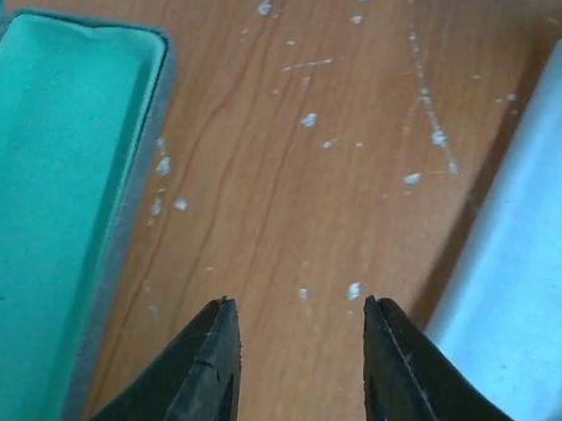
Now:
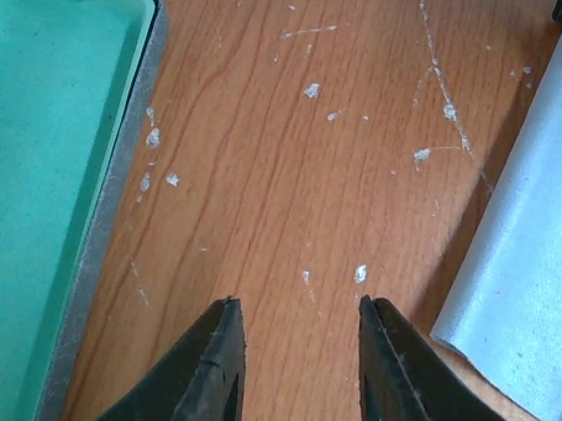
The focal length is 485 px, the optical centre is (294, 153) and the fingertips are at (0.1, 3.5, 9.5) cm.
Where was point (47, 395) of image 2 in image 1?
[68, 401]
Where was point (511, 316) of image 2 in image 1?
[495, 330]
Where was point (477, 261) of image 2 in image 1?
[461, 278]
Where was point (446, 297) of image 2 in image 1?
[433, 313]
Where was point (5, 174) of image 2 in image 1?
[31, 200]
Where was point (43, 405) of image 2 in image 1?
[64, 410]
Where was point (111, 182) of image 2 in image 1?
[126, 207]
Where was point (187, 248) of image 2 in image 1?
[194, 268]
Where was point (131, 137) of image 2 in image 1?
[143, 166]
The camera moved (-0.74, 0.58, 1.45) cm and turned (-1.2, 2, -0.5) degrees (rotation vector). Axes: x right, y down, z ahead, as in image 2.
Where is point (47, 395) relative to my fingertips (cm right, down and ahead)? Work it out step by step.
Same point in image 1: (68, 401)
Lens distortion: small
Without the rotation = (68, 401) rotated by (1.2, -2, 0.5) degrees = (47, 390)
Parallax in y = 390 - 395 = -5 px, too small to triangulate
Depth ≈ 13.0 cm
Right of the camera = (x - centre x) · depth / focal length = (47 - 294) · 13.0 / 485 = -6.6 cm
Down from the camera = (y - centre y) · depth / focal length = (395 - 153) · 13.0 / 485 = 6.5 cm
Offset = (right, down, depth) - fingertips = (-6.6, 6.5, 13.0) - (0.1, 3.5, 9.5) = (-6.7, 3.0, 3.5) cm
Between the fingers? no
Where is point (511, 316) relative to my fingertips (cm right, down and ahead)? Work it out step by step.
Same point in image 1: (495, 330)
Lens distortion: small
Without the rotation = (495, 330) rotated by (1.2, -2, 0.5) degrees = (473, 318)
Parallax in x = 473 - 511 = -38 px
Pixels from centre = 473 - 294 = 179 px
Depth = (focal length · move right - pixels from centre · move ahead) / parallax = (485 · (-0.74) - 179 · 1.45) / (-38) = (-358.9 - 259.55) / (-38) = -618.45 / (-38) = 16.3 cm
Right of the camera = (x - centre x) · depth / focal length = (511 - 294) · 16.3 / 485 = 7.3 cm
Down from the camera = (y - centre y) · depth / focal length = (316 - 153) · 16.3 / 485 = 5.5 cm
Offset = (right, down, depth) - fingertips = (7.3, 5.5, 16.3) - (0.1, 3.5, 9.5) = (7.2, 2.0, 6.8) cm
Between the fingers? no
